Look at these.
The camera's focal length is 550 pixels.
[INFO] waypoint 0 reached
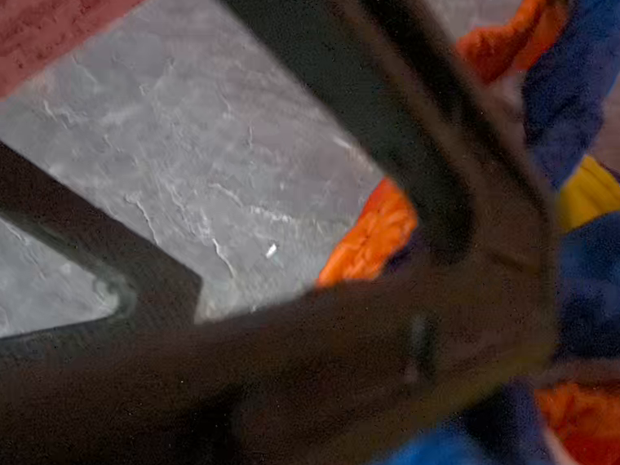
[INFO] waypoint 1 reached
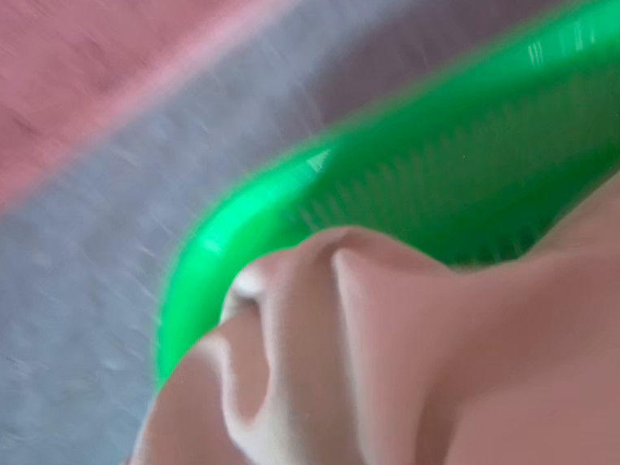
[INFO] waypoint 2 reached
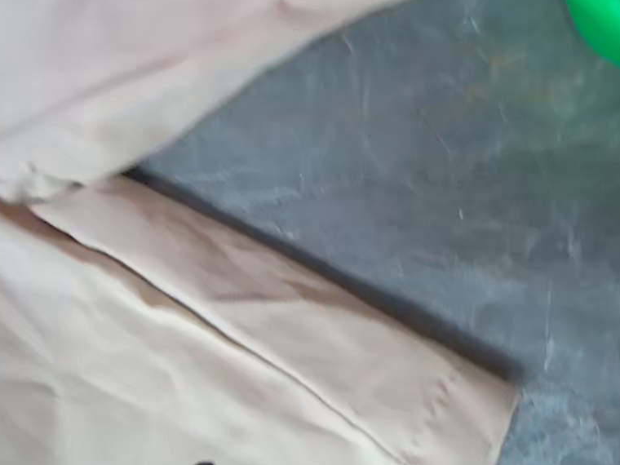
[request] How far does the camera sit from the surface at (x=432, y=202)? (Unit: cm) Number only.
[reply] 23.0
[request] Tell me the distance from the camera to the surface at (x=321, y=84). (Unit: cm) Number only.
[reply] 24.7
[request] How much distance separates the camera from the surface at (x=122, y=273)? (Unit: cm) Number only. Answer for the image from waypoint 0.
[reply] 12.3
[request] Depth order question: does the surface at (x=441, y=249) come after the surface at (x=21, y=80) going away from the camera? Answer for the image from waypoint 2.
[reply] no
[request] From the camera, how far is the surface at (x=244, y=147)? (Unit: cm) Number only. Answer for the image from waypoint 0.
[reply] 31.6
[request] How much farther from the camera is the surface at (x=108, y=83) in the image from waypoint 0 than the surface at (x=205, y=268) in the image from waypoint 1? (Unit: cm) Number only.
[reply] 11.7
